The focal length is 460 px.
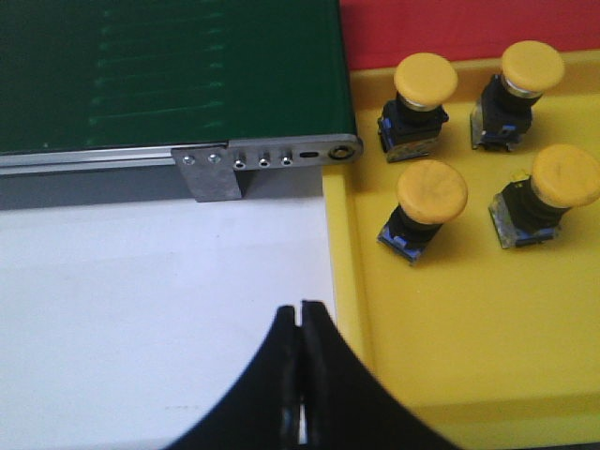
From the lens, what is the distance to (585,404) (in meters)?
0.264

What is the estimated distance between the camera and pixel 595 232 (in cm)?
31.4

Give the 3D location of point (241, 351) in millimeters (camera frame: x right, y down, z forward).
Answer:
(-35, 86, 292)

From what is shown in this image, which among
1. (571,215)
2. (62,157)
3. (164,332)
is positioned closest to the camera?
(62,157)

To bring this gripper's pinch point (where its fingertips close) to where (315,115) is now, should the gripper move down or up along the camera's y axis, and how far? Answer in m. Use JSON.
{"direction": "up", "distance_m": 0.091}

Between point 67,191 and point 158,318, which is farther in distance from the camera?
point 67,191

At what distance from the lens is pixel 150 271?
31.5cm

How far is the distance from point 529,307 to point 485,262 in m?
0.037

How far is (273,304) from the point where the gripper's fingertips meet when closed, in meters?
0.190

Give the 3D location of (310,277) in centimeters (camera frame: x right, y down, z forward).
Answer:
(0.9, 4.2, 31.1)

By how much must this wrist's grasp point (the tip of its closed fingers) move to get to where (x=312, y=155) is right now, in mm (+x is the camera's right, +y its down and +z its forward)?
(7, -68, 166)

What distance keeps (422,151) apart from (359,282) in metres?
0.112

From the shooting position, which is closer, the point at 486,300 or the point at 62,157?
the point at 62,157

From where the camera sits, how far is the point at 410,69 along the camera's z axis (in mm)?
280

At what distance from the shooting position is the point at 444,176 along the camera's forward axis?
0.821ft

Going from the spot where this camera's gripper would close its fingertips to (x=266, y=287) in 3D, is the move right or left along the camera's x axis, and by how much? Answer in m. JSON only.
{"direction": "left", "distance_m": 0.023}

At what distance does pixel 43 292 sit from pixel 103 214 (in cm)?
6.4

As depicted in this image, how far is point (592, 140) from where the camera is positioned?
347mm

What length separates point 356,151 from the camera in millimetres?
282

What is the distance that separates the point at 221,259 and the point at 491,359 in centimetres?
18.3

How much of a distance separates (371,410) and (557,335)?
0.269 metres

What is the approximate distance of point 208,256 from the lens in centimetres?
31.9

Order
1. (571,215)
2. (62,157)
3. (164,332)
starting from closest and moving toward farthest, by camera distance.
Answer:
(62,157), (164,332), (571,215)

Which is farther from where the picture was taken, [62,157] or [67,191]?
[67,191]

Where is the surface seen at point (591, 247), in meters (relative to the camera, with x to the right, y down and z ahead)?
(0.196, 0.022, 0.310)

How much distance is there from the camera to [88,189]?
0.342 metres

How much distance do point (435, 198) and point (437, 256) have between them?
0.261 feet
